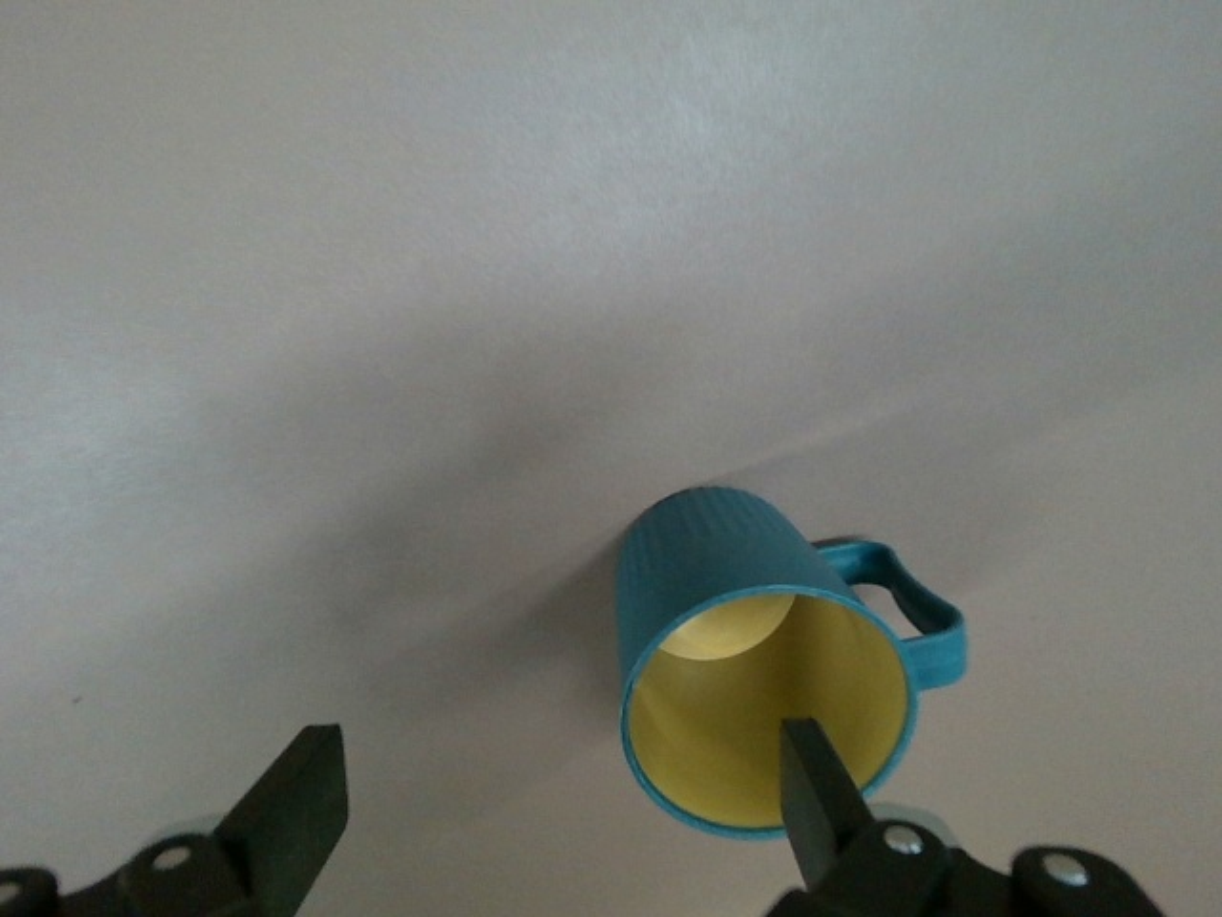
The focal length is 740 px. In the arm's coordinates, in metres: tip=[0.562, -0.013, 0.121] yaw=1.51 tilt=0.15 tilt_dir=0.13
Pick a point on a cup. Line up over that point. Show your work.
Cup: pixel (749, 631)
Going straight down, the gripper lands at: (575, 529)
Error right in the picture ≈ 0.070 m
Error up in the picture ≈ -0.045 m
Picture right, in the arm's axes = (cos(yaw), sin(yaw)) = (cos(1.51), sin(1.51)) = (0.061, 0.998)
Picture up, in the arm's axes = (-sin(yaw), cos(yaw)) = (-0.998, 0.061)
Move = error right * picture right + error up * picture up = 0.070 * (0.061, 0.998) + (-0.045) * (-0.998, 0.061) = (0.049, 0.067) m
Target = tip + move = (0.562, -0.013) + (0.049, 0.067) = (0.611, 0.054) m
Length of the move = sqrt(0.049^2 + 0.067^2) = 0.083 m
Lined up to begin with (within 0.02 m)? 0.083 >= 0.02, so no
